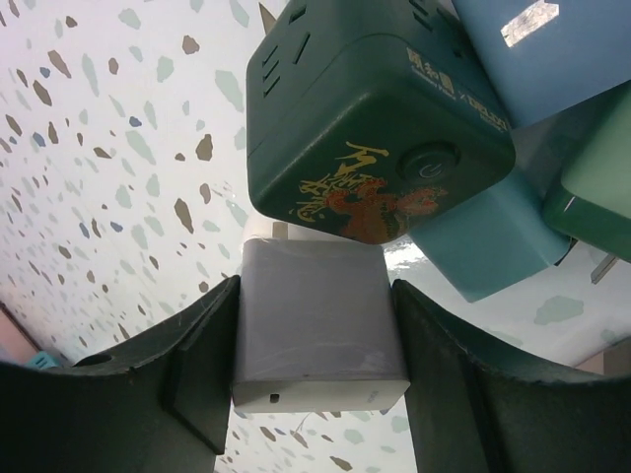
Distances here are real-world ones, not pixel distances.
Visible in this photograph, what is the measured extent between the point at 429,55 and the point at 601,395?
0.074 meters

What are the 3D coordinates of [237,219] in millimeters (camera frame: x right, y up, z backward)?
(-51, 14, -230)

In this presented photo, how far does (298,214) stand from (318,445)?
0.885 ft

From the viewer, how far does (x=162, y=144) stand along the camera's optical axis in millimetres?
231

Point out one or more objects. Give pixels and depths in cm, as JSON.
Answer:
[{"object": "white plug block", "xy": [313, 320], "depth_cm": 12.2}, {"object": "dark green cube socket", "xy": [365, 128], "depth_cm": 8.2}]

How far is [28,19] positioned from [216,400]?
0.892 feet

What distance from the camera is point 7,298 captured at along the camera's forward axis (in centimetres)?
59.2

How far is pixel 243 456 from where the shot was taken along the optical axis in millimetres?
411

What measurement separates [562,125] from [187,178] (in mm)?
195

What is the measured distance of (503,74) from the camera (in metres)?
0.104

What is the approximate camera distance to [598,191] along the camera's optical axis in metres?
0.106

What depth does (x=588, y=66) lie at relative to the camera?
0.095 m

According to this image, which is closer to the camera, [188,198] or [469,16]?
[469,16]

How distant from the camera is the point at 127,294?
36.0 cm

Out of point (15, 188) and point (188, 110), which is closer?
point (188, 110)

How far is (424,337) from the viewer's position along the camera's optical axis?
0.346 ft

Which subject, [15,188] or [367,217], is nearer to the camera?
[367,217]

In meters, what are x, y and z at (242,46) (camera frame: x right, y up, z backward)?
(-0.036, 0.088, -0.172)
